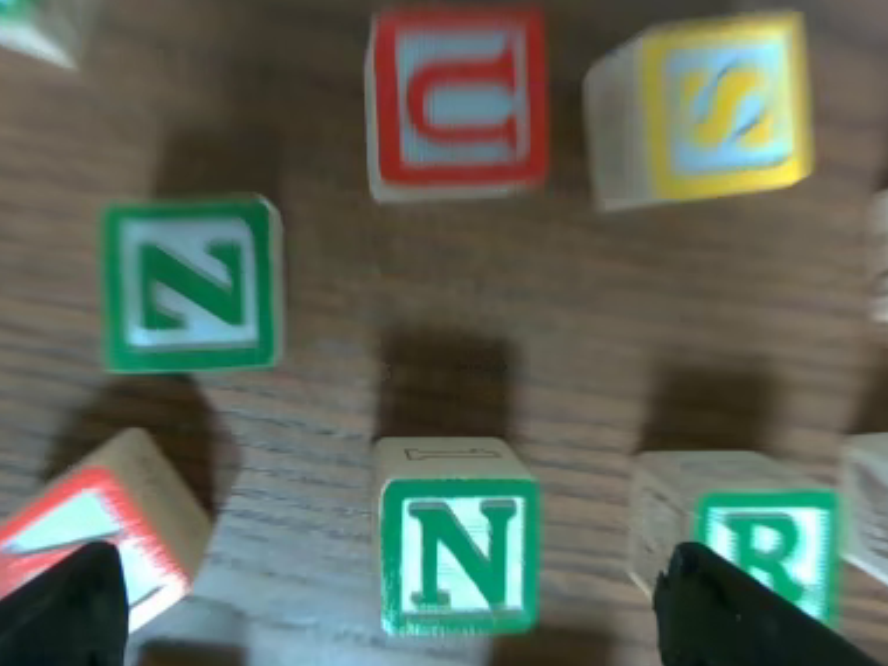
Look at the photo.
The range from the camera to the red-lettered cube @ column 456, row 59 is 13cm.
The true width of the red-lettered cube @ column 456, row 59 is 3cm.
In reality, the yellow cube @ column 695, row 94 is 4cm wide.
